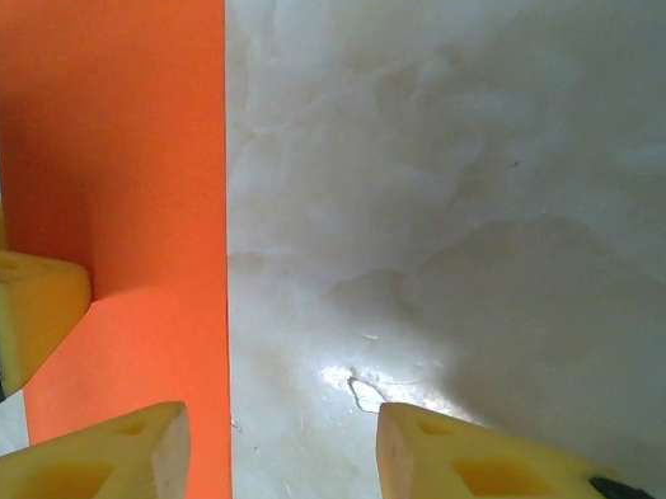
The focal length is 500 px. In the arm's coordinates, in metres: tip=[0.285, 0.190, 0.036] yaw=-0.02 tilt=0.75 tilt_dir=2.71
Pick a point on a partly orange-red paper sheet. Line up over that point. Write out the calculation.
Partly orange-red paper sheet: pixel (107, 56)
Going straight down, the gripper lands at: (359, 378)
Gap right in the image ≈ -0.084 m
Gap up in the image ≈ 0.079 m
Image right, in the arm's axes = (cos(yaw), sin(yaw)) = (cos(-0.02), sin(-0.02)) = (1.000, -0.020)
Image up, in the arm's axes = (-sin(yaw), cos(yaw)) = (0.020, 1.000)
Move = gap right × image right + gap up × image up = -0.084 × (1.000, -0.020) + 0.079 × (0.020, 1.000) = (-0.082, 0.081) m
Goal = tip + move = (0.285, 0.190) + (-0.082, 0.081) = (0.203, 0.271) m
Length of the move = √((-0.082)² + 0.081²) = 0.115 m
Lined up to begin with (within 0.02 m)? 0.115 ≥ 0.02, so no
